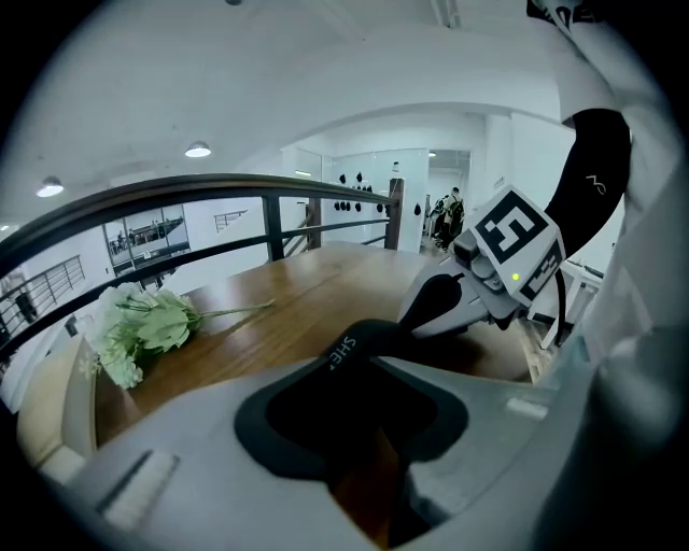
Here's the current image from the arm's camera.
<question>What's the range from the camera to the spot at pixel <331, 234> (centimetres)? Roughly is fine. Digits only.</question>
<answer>430</answer>
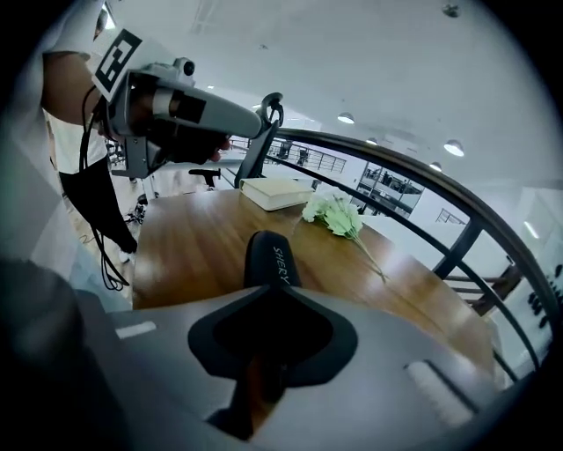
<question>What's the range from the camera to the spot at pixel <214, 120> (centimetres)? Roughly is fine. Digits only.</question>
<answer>9</answer>
